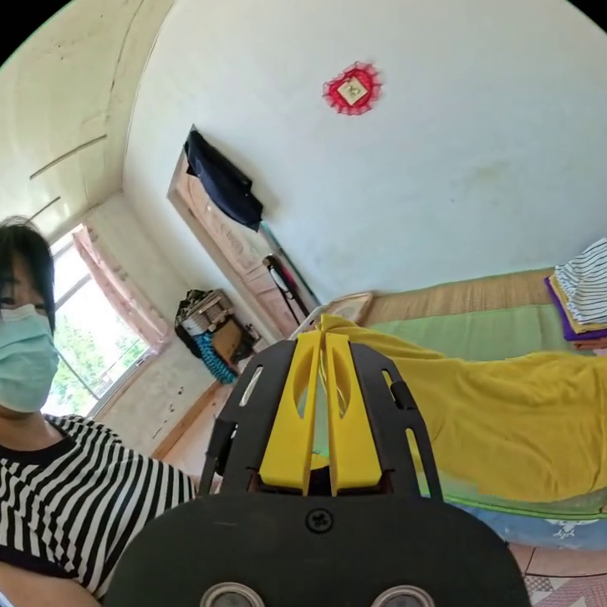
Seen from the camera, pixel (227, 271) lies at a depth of 2.63m.
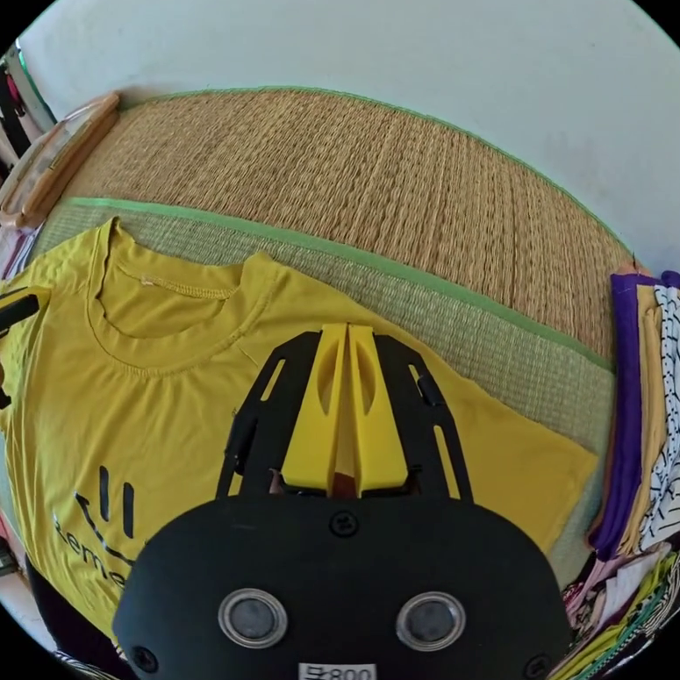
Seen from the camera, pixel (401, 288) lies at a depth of 0.22m.
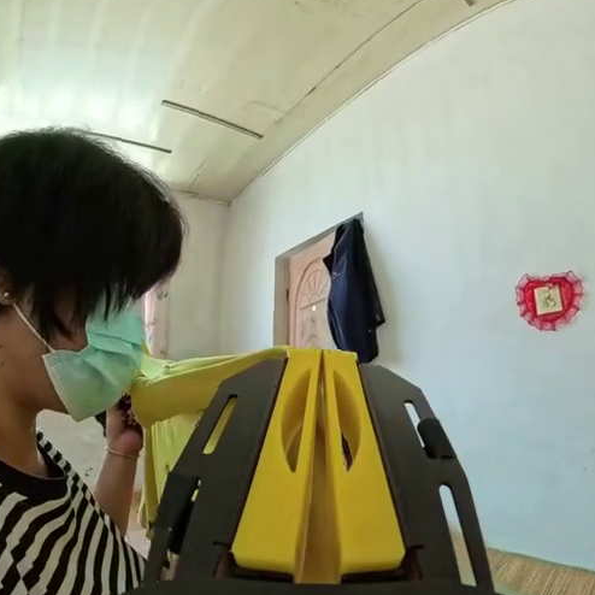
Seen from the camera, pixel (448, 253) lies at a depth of 1.64m.
